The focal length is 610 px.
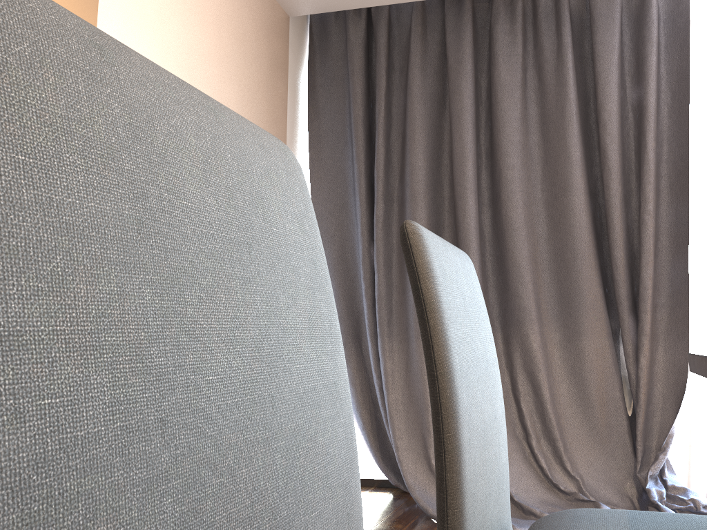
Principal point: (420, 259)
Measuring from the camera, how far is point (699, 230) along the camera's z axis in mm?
3074

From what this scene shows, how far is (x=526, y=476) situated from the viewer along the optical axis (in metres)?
2.82

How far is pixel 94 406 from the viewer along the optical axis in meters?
0.25

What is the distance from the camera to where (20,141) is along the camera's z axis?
0.80 ft

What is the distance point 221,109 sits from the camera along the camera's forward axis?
16.6 inches

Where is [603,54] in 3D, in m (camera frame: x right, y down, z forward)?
(0.93, -1.03, 3.07)

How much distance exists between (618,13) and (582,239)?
1.17 meters

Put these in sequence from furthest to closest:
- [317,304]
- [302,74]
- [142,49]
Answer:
[302,74] > [142,49] > [317,304]

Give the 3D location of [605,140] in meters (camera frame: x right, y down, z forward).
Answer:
(0.93, -0.59, 3.03)

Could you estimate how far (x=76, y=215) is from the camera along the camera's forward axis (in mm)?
261

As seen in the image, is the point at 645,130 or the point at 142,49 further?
the point at 645,130

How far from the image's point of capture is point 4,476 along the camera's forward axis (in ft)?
0.68

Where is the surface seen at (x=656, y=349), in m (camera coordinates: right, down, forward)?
(1.15, 0.44, 2.96)

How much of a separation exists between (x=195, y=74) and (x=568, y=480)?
2.39 m

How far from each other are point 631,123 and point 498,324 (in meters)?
1.23

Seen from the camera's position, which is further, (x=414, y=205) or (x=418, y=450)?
(x=414, y=205)

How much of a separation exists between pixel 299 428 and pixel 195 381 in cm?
11

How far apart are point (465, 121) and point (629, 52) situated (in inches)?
36.5

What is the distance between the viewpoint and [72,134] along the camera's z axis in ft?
0.89

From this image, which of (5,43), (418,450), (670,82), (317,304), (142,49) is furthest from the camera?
(670,82)

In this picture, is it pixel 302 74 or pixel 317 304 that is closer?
pixel 317 304

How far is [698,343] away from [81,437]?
3.19 metres

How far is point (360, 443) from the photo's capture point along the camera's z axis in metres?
3.39
